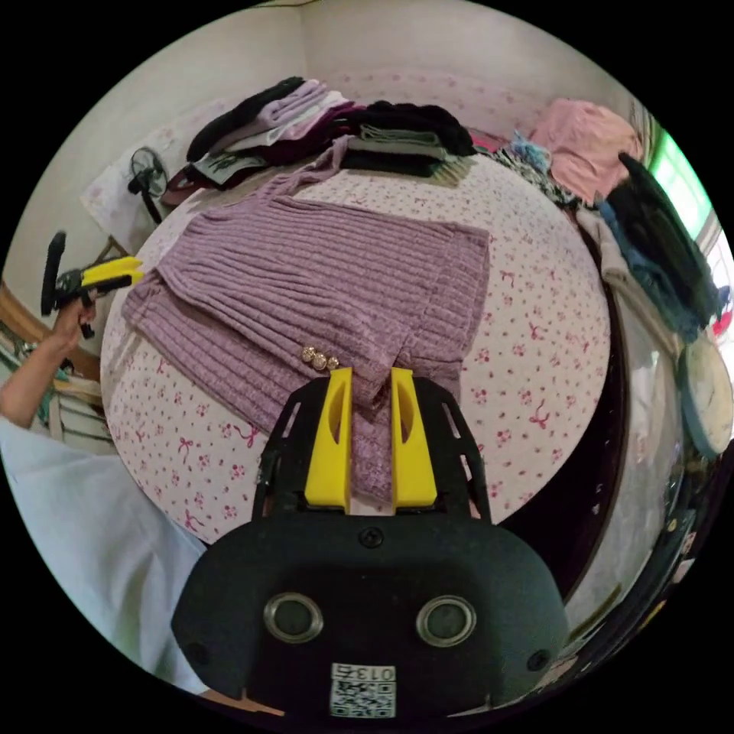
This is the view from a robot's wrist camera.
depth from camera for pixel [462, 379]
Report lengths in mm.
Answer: 188
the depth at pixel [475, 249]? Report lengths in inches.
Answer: 9.1
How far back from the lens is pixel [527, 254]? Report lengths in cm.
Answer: 24.4
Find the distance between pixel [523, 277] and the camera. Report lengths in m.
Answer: 0.228
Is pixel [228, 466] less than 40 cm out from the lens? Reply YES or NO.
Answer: YES
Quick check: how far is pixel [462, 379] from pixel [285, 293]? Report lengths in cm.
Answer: 20.0
